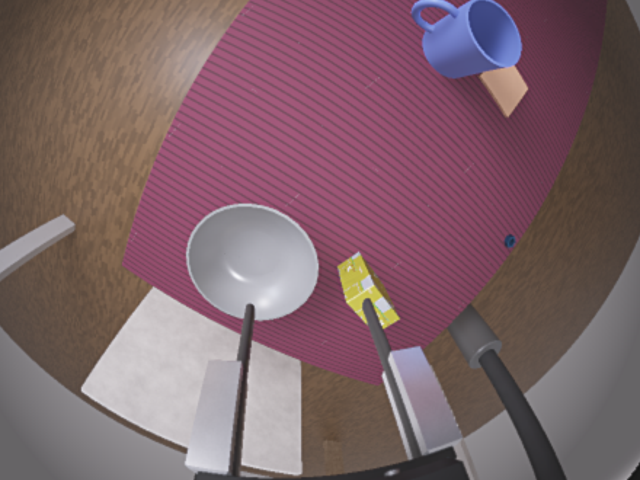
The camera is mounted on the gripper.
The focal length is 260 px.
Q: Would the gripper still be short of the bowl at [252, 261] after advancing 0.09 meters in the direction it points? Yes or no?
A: yes
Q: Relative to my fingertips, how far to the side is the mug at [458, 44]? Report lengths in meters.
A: Roughly 0.154 meters to the right for the mug at [458, 44].
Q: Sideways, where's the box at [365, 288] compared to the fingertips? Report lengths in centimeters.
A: From here, 6.9 centimeters to the right.
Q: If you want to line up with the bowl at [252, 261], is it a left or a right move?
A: It's left for the bowl at [252, 261].
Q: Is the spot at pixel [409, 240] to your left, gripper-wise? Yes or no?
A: no
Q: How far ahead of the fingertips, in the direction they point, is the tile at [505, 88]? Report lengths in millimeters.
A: 162 millimeters.
